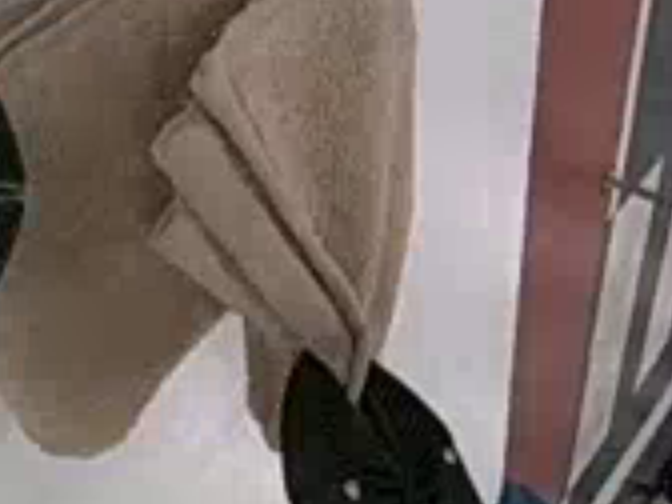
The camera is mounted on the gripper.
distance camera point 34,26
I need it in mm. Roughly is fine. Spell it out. Two hundred fifty-seven millimetres.
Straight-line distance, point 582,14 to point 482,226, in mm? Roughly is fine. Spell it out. Two thousand three hundred eighty-nine millimetres.
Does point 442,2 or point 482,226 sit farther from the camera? Point 482,226.
